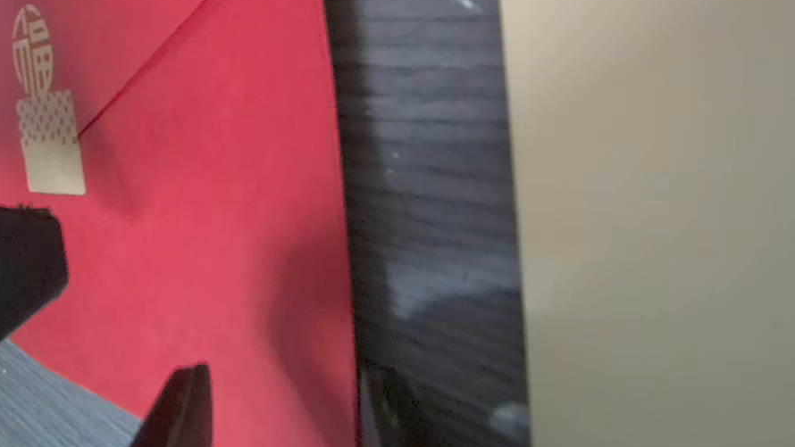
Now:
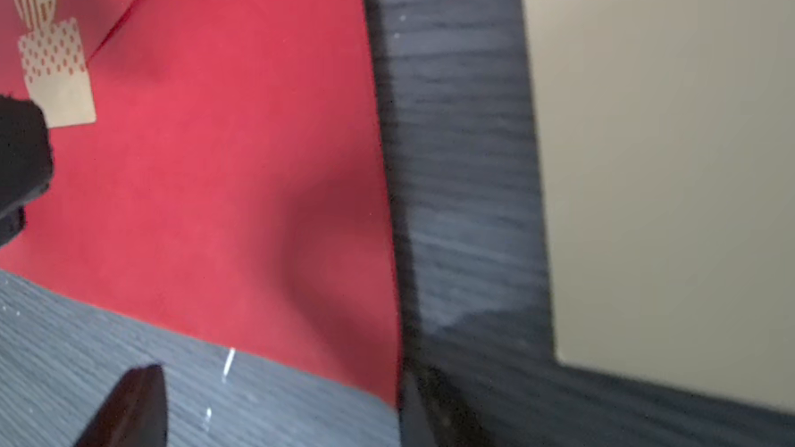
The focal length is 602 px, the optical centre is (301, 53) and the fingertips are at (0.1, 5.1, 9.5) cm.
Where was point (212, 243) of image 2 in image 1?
[187, 336]
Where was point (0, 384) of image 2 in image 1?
out of view
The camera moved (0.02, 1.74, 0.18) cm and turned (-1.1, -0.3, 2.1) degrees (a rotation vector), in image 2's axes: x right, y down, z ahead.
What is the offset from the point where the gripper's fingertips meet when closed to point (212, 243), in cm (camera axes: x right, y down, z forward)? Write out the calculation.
In image 1: (187, 336)
Lens distortion: small
Without the rotation = (187, 336) rotated by (1.1, 0.3, -2.1) degrees = (201, 326)
Parallax in y = 326 - 243 = 83 px
Pixels from centre = 326 - 53 = 273 px
Depth = (focal length * move down - pixels from centre * move ahead) / parallax = (602 * 1.74 - 273 * 0.18) / 83 = (1047.48 - 49.14) / 83 = 998.34 / 83 = 12.0 cm
Right of the camera ~ -1.8 cm
Down from the camera ~ 3.5 cm
Offset = (right, down, depth) - fingertips = (-1.8, 3.5, 12.0) - (0.1, 5.1, 9.5) = (-1.9, -1.6, 2.5) cm
Between the fingers? no
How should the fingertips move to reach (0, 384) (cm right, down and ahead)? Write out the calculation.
In image 1: out of view, so can't triangulate
Depth by eye ~ 21.8 cm
Right of the camera ~ -10.9 cm
Down from the camera ~ 11.2 cm
Offset = (right, down, depth) - fingertips = (-10.9, 11.2, 21.8) - (0.1, 5.1, 9.5) = (-11.0, 6.1, 12.3) cm
Between the fingers? no
